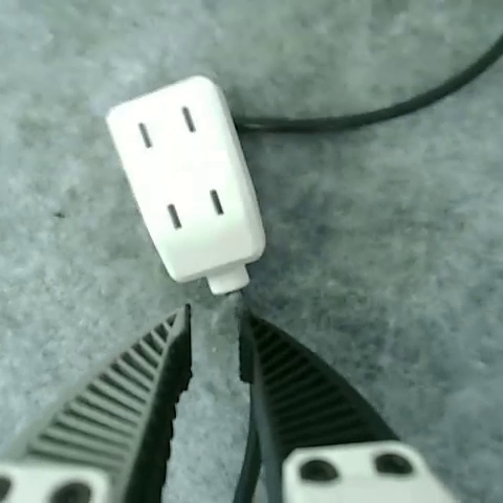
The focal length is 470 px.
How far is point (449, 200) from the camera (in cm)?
13.9
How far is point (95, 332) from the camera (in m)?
0.149
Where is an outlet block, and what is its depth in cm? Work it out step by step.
Location: (189, 178)
Opposite edges: (158, 90), (232, 291)
Size in the image = √((232 - 158)² + (291 - 90)²) = 214 px
Physical size ≈ 5.8 cm
Distance = focal length · physical size / size in the image = 470 · 5.8 / 214 = 12.7 cm
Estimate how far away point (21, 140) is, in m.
0.150
